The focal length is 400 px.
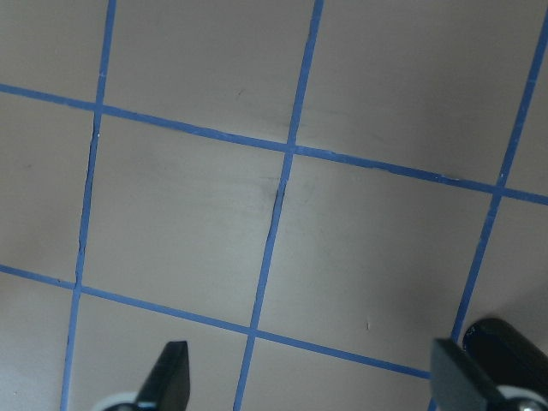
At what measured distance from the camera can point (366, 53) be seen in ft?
1.441

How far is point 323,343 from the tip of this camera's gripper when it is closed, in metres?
0.360

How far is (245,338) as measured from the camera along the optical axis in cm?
51.0

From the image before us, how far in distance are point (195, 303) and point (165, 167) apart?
17.8 centimetres

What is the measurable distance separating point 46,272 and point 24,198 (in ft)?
0.338

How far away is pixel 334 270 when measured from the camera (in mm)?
482

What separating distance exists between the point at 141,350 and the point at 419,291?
0.369 meters

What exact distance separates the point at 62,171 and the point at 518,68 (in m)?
0.548

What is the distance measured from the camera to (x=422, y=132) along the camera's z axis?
0.445 m

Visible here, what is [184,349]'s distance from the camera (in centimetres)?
14.1

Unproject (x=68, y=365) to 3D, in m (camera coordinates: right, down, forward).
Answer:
(-0.290, 0.223, 0.548)

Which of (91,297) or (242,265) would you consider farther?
(91,297)

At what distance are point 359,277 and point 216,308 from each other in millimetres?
185

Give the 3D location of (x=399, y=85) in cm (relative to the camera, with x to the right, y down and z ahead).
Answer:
(13.5, -13.3, 44.0)

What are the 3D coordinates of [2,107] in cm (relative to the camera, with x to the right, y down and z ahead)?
(-35.1, -12.4, 50.1)

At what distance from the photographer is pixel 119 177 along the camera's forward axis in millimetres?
497

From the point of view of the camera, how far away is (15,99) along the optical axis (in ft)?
1.631

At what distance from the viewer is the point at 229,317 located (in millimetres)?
508

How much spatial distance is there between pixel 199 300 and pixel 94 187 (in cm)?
19.7

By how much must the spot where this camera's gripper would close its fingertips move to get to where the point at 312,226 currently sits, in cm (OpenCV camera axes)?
(3.0, -3.2, 31.6)

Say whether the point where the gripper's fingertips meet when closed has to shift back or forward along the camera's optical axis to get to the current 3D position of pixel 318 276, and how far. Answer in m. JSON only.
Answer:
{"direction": "forward", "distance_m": 0.325}

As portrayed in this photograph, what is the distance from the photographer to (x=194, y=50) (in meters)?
0.461

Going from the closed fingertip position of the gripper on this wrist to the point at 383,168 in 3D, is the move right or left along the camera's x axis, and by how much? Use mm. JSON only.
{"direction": "right", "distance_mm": 110}

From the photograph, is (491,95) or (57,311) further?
(57,311)

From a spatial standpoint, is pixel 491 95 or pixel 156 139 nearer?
pixel 491 95
